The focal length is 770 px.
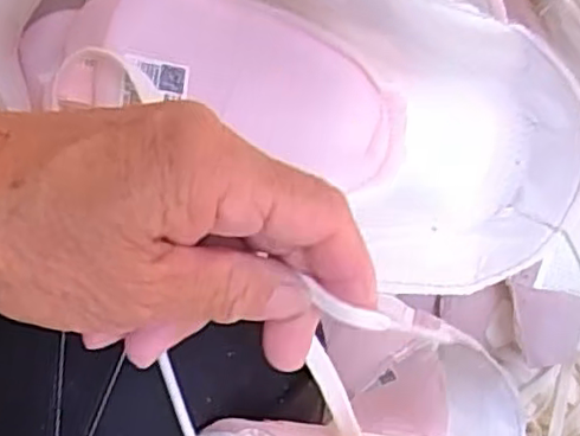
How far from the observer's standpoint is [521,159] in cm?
31.6

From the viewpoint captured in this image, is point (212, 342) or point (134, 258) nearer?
point (134, 258)

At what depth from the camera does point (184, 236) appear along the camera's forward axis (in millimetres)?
204

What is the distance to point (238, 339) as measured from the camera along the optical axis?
28.6 cm

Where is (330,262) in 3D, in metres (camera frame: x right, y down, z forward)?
(0.012, 0.013, 0.219)

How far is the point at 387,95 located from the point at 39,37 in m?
0.189

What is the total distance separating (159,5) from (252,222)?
14.3cm

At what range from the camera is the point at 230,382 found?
289 mm

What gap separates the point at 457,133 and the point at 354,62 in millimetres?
50

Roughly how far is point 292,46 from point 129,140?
5.52 inches

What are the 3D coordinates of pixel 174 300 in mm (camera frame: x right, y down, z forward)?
(-30, 22, 202)

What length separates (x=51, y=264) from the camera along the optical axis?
18.9 cm

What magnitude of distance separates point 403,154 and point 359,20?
57mm

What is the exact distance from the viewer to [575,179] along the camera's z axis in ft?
0.985

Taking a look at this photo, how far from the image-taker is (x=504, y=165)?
1.041 ft

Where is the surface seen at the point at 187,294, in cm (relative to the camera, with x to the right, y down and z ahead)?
(-2.7, 2.0, 20.4)

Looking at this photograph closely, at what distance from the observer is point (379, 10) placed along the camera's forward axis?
11.13 inches

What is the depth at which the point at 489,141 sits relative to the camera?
0.315 meters

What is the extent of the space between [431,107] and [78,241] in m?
0.172
